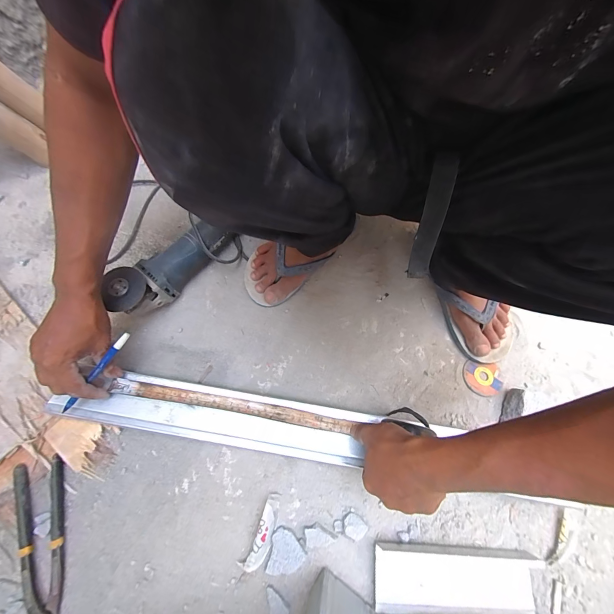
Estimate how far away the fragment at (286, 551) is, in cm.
39.6
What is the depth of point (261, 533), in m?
0.390
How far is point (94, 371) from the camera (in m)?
0.398
